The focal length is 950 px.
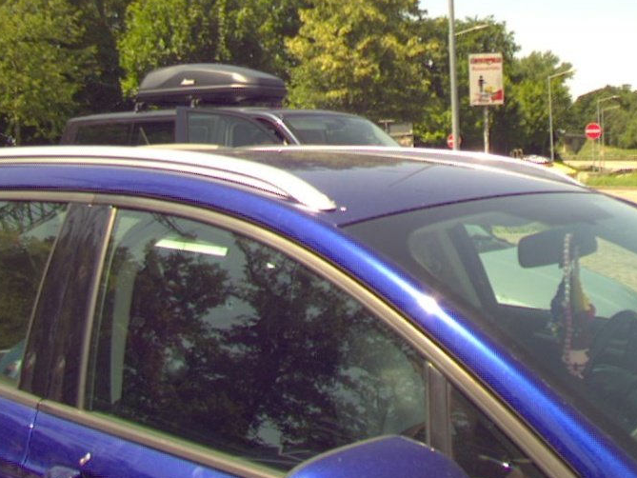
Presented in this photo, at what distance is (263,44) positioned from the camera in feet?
116

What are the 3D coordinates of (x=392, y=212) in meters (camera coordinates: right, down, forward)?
(0.19, -0.07, 2.50)

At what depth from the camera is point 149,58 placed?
34399 millimetres

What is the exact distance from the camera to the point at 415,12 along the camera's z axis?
24.0 m

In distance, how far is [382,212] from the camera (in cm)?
251

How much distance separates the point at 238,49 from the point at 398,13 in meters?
12.4

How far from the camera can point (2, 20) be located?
96.6 ft

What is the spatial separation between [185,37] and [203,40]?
26.2 inches

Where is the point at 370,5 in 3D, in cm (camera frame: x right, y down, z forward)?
(140, -607, 2501)

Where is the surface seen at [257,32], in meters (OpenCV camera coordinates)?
(-2.40, -7.85, 36.62)

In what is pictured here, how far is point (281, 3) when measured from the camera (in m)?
67.7

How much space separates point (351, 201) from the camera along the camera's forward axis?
2.55 meters

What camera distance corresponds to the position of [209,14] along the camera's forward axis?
3434 cm

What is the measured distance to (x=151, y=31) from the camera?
3490 cm
